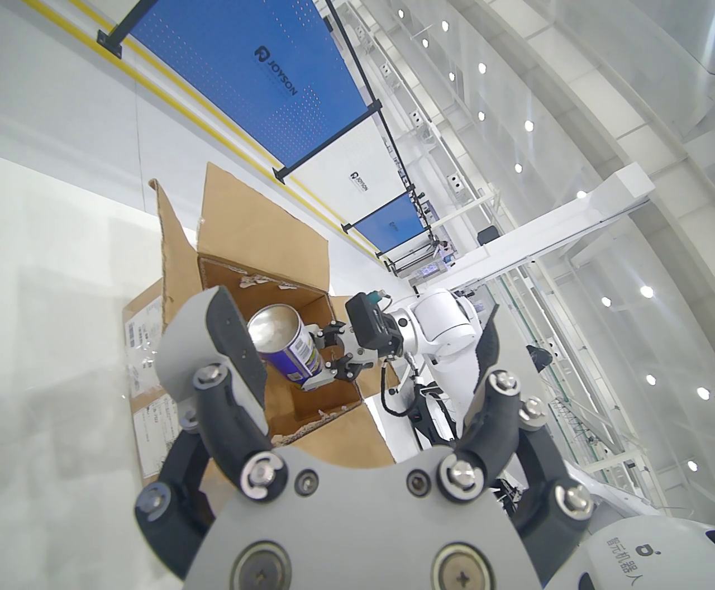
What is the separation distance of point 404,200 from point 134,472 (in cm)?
370.0

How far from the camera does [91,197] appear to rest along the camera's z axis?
375 mm

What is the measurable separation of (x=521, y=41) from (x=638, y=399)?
885.3 centimetres

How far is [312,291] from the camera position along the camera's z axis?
1.738 ft

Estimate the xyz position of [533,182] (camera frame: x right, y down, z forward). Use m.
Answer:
(4.258, -2.822, 6.561)

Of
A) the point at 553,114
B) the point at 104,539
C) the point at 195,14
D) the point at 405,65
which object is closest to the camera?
the point at 104,539

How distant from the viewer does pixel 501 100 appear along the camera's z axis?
6453 millimetres

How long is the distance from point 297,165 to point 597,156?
21.138 ft

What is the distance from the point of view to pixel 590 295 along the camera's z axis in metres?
6.53

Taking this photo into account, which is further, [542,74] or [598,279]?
[598,279]

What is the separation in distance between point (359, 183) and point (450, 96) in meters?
6.57

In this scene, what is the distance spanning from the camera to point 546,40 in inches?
208.42

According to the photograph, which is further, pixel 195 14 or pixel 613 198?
pixel 613 198

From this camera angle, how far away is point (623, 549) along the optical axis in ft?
0.82

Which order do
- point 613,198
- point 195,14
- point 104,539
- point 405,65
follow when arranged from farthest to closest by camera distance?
point 405,65, point 613,198, point 195,14, point 104,539

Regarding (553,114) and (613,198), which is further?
(553,114)

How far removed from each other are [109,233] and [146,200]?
103.3cm

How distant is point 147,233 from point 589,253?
8.46m

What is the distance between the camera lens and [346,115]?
7.248 ft

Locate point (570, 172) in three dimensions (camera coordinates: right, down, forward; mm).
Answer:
(4626, -2745, 5751)

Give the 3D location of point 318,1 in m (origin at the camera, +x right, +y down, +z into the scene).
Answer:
(-0.287, -1.818, 1.531)

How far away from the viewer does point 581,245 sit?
21.386 feet

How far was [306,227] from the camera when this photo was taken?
52.4 cm
